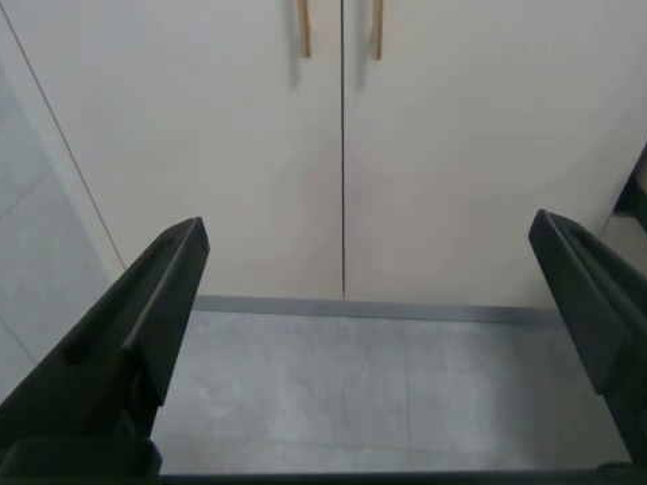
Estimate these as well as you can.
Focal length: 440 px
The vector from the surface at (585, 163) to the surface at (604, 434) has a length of 18.5 inches.
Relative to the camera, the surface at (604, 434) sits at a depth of 28.0 inches.
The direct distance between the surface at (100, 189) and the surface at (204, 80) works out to 10.4 inches.
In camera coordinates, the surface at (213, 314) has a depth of 36.9 inches.
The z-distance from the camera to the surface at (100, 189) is 27.0 inches.
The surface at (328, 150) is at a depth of 24.0 inches.
